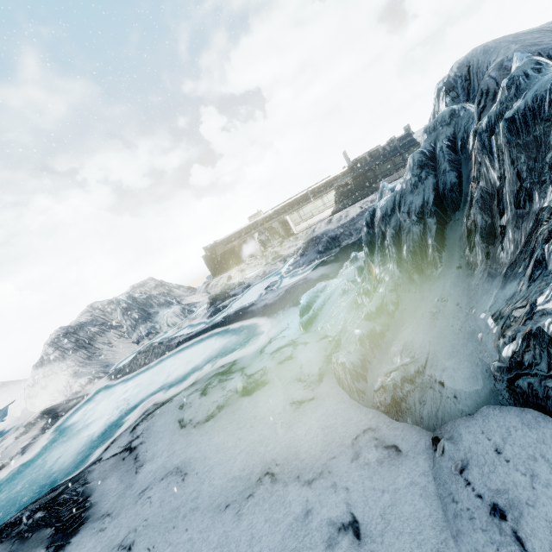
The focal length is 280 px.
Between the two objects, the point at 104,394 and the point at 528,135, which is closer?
the point at 528,135

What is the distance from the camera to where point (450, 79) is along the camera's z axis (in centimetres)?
633

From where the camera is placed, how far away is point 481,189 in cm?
423

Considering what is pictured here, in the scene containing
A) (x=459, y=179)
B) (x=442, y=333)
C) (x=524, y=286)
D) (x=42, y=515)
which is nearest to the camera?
(x=524, y=286)

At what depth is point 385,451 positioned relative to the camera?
14.4ft

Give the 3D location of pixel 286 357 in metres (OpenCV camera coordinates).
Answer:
(0.33, 2.53, 8.55)

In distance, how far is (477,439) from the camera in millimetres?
3482

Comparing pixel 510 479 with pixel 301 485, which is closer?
pixel 510 479

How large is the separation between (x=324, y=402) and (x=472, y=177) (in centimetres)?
536

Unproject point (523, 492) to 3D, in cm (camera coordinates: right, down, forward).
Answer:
(253, 222, 283)

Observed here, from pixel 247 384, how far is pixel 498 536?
641cm

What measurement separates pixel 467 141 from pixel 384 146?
47.2 m

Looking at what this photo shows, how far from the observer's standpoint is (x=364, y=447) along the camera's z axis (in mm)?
4660

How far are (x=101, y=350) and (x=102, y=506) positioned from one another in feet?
74.6

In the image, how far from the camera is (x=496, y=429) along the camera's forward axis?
11.1 ft

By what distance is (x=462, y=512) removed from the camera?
3.12 meters

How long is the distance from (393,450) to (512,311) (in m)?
2.71

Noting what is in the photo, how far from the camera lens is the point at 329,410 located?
591 cm

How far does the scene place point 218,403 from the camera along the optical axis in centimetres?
824

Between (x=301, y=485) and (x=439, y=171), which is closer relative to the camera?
(x=301, y=485)

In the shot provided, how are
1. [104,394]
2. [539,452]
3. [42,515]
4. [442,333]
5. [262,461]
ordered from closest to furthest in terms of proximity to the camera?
[539,452] → [442,333] → [262,461] → [42,515] → [104,394]

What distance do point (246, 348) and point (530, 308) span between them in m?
10.5

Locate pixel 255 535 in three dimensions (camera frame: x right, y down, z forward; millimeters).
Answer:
(-308, 3936, 4191)
